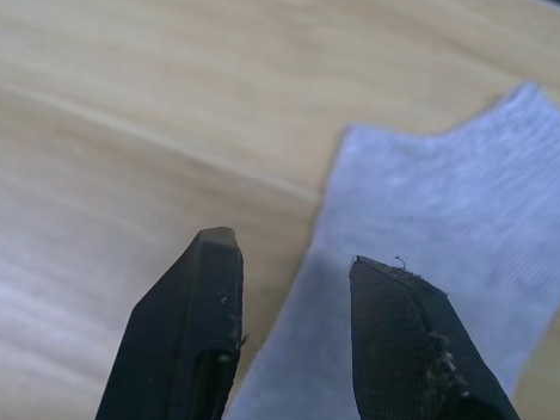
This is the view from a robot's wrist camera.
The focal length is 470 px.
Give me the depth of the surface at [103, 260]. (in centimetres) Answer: Somewhere near 13.7 cm.
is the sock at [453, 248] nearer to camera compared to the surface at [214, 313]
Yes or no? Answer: no
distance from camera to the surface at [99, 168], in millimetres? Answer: About 145 mm from the camera.
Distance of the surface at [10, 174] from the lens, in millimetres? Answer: Somewhere near 141 mm.
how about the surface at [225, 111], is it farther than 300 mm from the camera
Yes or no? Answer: no
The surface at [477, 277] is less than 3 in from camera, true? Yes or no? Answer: no
